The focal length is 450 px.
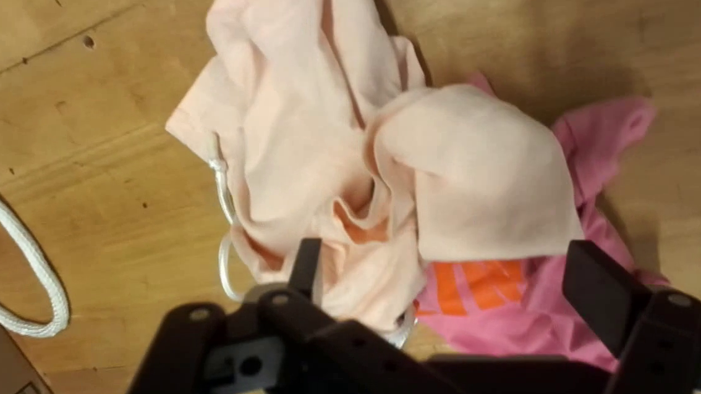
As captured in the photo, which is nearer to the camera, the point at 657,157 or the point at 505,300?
the point at 657,157

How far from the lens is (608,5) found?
23.9 centimetres

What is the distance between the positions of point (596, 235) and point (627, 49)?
105mm

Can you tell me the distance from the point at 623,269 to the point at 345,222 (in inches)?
5.59

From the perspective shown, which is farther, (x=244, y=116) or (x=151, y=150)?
(x=151, y=150)

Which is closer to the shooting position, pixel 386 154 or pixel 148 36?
pixel 386 154

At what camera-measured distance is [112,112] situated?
1.196 feet

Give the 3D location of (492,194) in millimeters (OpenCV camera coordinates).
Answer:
(66, -1, 210)

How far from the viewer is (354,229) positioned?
9.71 inches

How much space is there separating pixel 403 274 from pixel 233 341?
0.433 feet

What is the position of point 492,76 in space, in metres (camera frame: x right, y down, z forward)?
(0.086, -0.072, 0.270)

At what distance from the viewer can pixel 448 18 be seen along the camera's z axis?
10.40 inches

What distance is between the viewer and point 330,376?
9.0 cm

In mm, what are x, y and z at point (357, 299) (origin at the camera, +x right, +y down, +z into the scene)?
(4, 53, 236)

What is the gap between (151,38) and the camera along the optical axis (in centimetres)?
32.8

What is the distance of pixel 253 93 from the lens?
28.3 centimetres

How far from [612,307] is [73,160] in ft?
1.376

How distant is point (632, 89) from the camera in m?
0.251

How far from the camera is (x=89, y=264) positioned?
1.461ft

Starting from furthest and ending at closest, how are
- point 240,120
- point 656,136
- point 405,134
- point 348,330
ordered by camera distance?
point 240,120, point 656,136, point 405,134, point 348,330

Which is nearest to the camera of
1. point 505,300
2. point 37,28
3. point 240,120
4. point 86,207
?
point 505,300

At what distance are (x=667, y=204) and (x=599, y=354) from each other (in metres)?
0.099

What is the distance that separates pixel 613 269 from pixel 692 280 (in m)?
0.205
